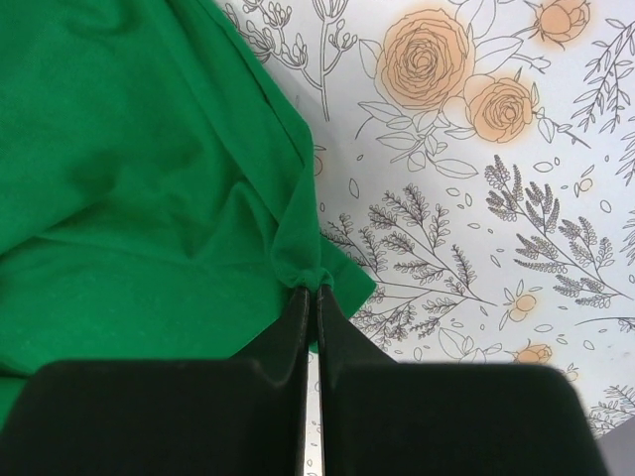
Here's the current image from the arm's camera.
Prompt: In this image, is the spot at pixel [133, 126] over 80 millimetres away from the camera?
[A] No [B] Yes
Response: B

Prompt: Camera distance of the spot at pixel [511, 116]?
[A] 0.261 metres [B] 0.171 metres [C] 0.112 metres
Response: B

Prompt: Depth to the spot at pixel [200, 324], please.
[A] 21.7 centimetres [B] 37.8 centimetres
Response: A

